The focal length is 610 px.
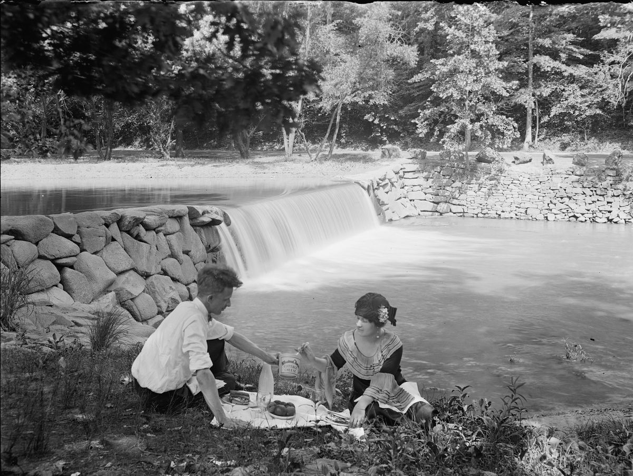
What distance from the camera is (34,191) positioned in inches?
555

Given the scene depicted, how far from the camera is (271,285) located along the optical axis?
930cm

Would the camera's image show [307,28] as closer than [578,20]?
Yes

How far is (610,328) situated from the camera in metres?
7.48

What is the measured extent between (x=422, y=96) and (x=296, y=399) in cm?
1913

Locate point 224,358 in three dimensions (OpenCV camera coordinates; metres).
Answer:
(-0.61, 0.80, 4.07)

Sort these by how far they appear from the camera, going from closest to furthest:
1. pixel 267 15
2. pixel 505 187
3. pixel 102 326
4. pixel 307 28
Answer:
pixel 267 15
pixel 102 326
pixel 307 28
pixel 505 187

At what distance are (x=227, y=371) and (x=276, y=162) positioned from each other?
613 inches

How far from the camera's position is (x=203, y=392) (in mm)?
3258

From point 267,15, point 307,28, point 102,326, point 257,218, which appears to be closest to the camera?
point 267,15

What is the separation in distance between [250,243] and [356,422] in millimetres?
6606

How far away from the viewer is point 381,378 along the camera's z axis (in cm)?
366

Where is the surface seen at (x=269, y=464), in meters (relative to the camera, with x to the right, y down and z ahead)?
(-0.22, 1.07, 2.91)

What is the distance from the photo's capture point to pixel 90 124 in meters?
3.39

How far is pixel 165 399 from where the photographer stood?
11.6 feet

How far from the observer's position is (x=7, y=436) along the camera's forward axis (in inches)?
111

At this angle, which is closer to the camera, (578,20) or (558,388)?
(558,388)

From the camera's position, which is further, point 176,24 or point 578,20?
point 578,20

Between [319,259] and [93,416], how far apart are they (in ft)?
27.1

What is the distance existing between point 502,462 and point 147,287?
526 centimetres

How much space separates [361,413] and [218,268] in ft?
3.88

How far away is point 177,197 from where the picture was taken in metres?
12.9

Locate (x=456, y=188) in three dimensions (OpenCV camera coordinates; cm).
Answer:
(418, -148, 1838)
